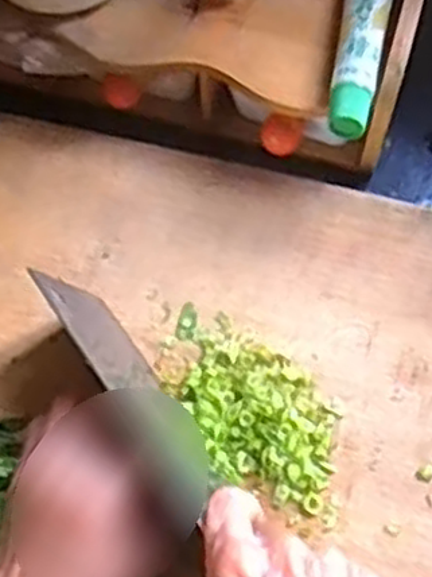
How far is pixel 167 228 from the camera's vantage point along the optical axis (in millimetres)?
536

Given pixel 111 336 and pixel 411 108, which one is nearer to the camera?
pixel 111 336

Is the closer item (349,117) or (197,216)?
(349,117)

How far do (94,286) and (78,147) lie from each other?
3.65 inches

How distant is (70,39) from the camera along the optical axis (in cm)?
52.3

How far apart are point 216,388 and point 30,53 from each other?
0.738ft

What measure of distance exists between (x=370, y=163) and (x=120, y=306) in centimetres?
17.4

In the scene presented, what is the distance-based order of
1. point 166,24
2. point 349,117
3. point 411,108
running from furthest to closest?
point 411,108, point 166,24, point 349,117

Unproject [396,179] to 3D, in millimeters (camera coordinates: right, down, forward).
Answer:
(113, -68, 571)

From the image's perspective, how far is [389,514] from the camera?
47.0 centimetres

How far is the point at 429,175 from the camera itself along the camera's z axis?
573 mm

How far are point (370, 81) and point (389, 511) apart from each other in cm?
22.6

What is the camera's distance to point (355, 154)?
0.550 metres

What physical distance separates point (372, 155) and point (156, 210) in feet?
0.439

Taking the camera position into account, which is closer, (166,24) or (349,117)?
(349,117)

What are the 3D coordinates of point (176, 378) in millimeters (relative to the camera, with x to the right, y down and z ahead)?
(-21, 48, 497)

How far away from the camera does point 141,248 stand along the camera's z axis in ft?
1.745

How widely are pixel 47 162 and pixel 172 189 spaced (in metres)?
0.078

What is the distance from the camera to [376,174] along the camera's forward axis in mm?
570

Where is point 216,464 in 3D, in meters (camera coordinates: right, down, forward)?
(0.000, 0.090, 0.467)

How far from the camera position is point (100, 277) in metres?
0.524

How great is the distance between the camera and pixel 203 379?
492 millimetres

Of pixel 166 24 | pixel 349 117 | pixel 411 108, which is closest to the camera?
pixel 349 117
